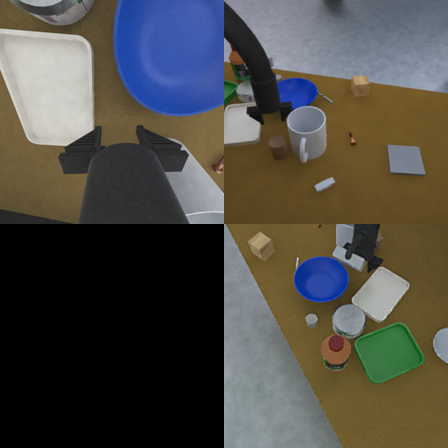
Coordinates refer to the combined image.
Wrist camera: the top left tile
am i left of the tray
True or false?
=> False.
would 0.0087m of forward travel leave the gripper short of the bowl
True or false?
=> True.
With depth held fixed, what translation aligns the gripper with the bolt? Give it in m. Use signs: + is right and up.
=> (0.190, -0.094)
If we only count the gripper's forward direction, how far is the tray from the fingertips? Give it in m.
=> 0.024
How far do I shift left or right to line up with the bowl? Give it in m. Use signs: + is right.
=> 0.058
